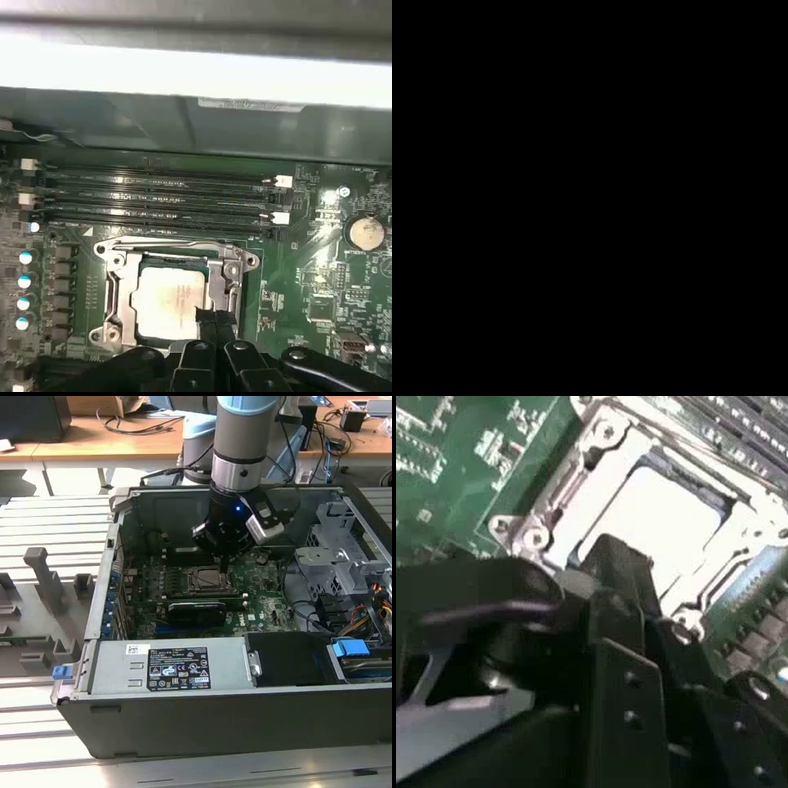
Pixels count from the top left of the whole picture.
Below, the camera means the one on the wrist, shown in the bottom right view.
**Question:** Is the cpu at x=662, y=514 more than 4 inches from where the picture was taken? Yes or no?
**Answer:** yes

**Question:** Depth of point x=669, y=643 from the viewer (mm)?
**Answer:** roughly 123 millimeters

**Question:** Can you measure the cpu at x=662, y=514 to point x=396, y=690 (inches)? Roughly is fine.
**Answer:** roughly 6 inches

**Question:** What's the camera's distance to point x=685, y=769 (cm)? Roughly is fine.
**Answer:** roughly 9 centimeters

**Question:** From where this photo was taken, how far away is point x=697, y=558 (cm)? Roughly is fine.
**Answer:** roughly 22 centimeters

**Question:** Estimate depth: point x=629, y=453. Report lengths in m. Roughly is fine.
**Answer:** roughly 0.19 meters

